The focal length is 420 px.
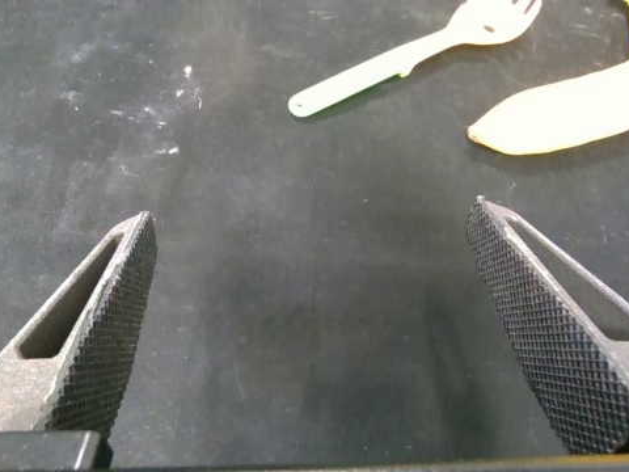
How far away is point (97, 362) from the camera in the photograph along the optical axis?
79mm

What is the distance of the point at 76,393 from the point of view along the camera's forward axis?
7.1cm

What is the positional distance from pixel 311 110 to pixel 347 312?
0.115 meters

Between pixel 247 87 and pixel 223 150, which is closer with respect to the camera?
pixel 223 150

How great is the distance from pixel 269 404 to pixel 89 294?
0.351 feet

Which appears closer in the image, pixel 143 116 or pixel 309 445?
pixel 309 445

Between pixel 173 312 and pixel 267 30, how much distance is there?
0.184 meters

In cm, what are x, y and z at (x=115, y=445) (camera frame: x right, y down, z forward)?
(-7.7, 8.1, 15.8)

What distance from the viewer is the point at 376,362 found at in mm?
187

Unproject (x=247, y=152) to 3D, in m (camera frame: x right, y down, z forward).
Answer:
(-0.036, -0.044, 0.222)

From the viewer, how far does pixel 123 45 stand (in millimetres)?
244

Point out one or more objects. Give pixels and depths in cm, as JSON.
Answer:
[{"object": "spoon", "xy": [417, 55], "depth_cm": 25.7}]

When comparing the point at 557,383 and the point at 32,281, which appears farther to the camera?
the point at 32,281

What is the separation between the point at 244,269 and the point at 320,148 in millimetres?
79

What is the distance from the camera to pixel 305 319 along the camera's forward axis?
190 mm

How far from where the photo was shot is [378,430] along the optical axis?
0.176 metres

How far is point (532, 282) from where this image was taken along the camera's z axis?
3.75 inches

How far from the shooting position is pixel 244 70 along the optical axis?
24.7 cm
